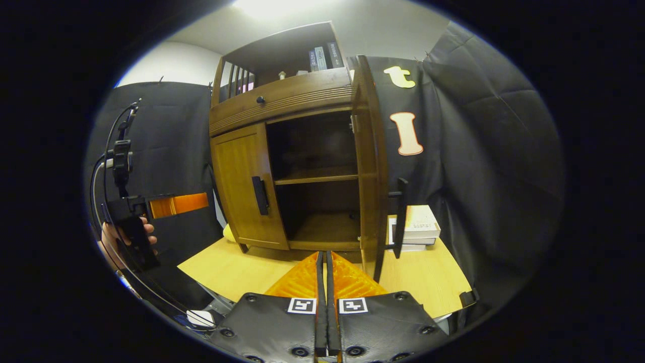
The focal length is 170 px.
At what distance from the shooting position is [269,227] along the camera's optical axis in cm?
55.4

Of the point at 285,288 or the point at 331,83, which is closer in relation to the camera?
the point at 285,288

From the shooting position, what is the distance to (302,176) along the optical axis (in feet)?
1.767

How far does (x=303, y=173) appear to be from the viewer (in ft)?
1.923

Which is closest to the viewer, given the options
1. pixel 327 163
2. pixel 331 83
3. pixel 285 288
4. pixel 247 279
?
pixel 285 288

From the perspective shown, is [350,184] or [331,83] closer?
[331,83]

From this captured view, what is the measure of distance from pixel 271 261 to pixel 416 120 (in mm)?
1187

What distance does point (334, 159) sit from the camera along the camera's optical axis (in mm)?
767

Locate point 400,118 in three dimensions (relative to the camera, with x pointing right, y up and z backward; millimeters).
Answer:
(477, 476, -845)

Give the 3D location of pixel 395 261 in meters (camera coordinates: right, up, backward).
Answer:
(0.267, -0.323, -0.504)

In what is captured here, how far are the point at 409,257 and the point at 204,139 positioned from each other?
5.009 feet

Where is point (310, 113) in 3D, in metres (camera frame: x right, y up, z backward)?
(-0.040, 0.232, -0.417)

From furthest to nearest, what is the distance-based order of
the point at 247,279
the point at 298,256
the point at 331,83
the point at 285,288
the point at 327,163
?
the point at 327,163, the point at 298,256, the point at 247,279, the point at 331,83, the point at 285,288

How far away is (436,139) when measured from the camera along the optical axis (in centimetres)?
81.7

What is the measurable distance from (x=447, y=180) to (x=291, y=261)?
1.003m

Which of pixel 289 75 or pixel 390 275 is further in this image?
pixel 289 75

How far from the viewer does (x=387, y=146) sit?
897mm

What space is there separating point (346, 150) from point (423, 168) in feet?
1.780

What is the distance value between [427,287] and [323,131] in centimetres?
83.6

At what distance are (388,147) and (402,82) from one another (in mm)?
589

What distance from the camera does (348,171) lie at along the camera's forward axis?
541 millimetres

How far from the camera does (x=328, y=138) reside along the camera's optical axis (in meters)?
0.741

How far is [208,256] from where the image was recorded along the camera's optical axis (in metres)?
0.599
